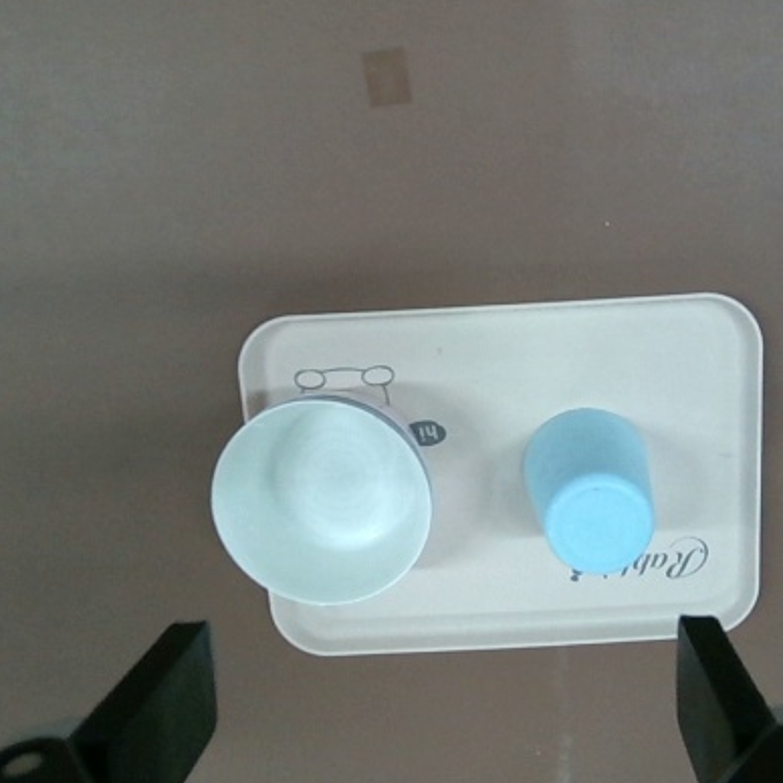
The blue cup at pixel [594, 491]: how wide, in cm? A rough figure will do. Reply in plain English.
The blue cup at pixel [594, 491] is approximately 6 cm in width.
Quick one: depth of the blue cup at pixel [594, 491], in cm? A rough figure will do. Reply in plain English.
In this image, the depth of the blue cup at pixel [594, 491] is roughly 39 cm.
